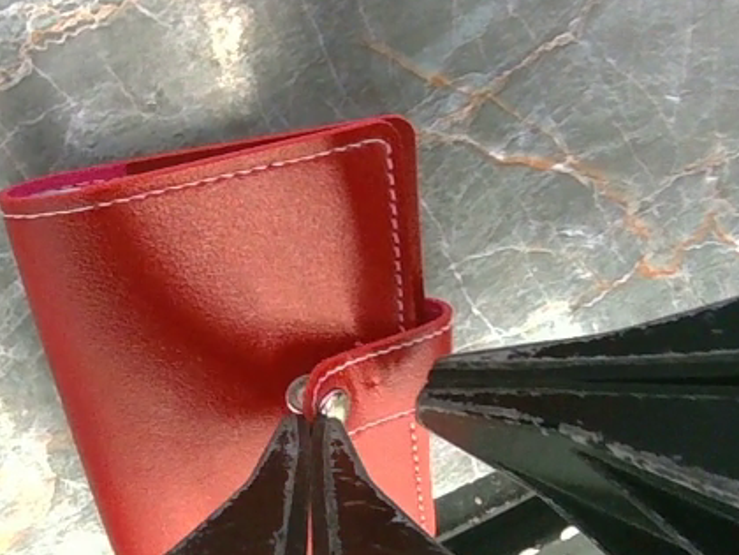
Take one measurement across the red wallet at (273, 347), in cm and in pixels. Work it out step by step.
Real size: about 7.9 cm
Edge pixels: (58, 386), (451, 316)
Size in pixels = sqrt((451 - 58)^2 + (386 - 316)^2) = 399 px
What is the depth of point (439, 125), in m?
0.16
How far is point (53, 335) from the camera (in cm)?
13.6
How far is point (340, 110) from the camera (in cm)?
15.2
